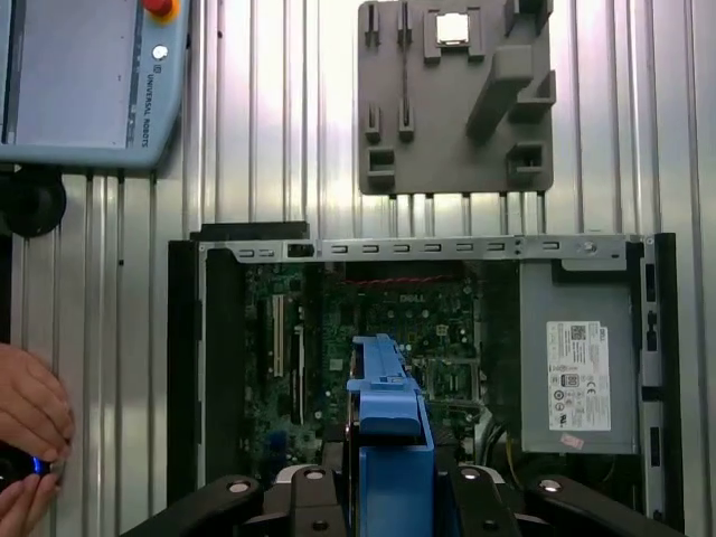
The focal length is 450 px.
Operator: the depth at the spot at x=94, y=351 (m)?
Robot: 0.516 m.
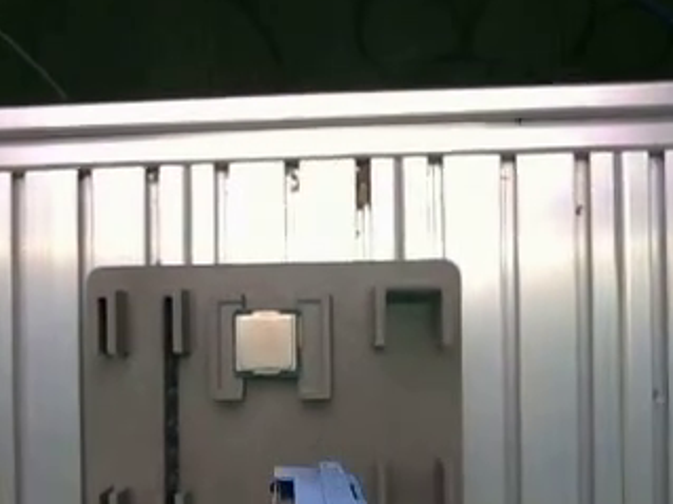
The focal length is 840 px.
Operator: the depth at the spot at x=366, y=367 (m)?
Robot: 0.454 m.
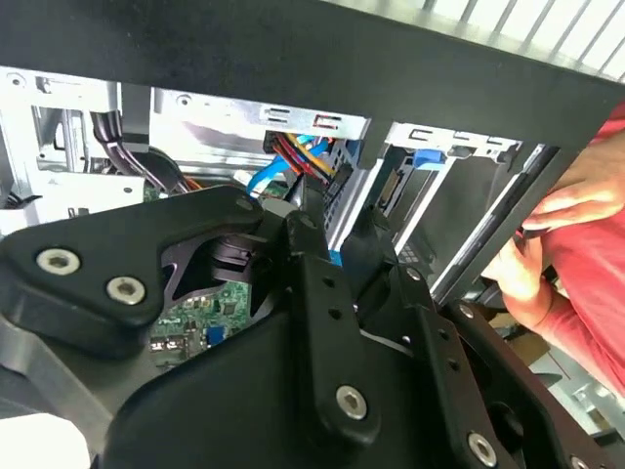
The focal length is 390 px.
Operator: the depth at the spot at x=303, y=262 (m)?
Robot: 0.096 m.
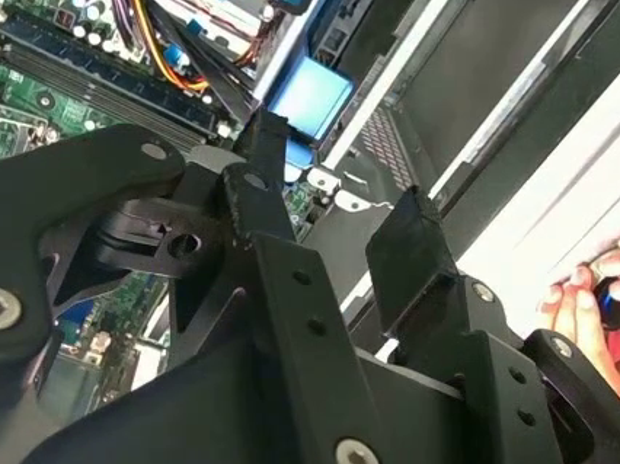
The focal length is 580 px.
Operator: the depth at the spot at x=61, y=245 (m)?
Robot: 0.086 m.
